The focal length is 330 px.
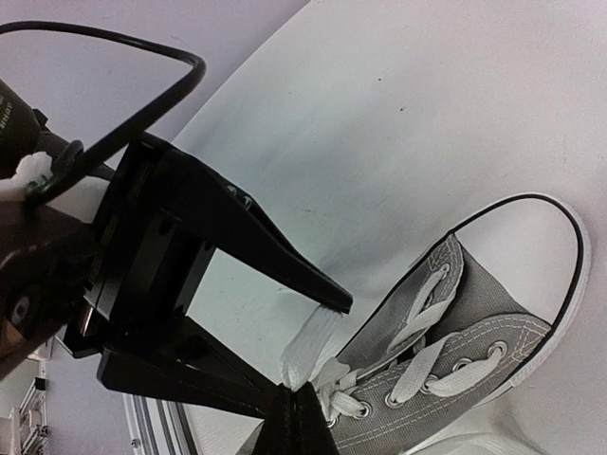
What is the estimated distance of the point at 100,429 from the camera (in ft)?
1.100

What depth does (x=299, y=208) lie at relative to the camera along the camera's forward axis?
284 mm

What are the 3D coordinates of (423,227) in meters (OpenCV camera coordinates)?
(0.085, -0.001, 0.207)

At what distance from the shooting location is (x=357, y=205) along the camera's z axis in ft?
0.810

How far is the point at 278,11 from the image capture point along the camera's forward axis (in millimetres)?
478

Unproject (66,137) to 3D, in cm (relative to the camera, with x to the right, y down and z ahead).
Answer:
(-40.5, -15.9, 46.4)

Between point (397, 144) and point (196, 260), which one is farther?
point (397, 144)

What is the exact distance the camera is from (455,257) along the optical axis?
0.476ft

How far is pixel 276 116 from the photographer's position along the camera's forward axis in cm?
36.3

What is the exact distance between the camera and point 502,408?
134 millimetres

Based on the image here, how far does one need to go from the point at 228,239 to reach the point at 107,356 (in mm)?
65

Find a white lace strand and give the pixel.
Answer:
(308, 346)

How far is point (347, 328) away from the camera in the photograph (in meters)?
0.211

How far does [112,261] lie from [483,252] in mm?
159

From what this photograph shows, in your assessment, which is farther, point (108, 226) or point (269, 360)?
point (269, 360)

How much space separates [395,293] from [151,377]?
13.1 cm

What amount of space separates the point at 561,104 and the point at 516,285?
0.506 feet

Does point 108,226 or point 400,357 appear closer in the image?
point 108,226
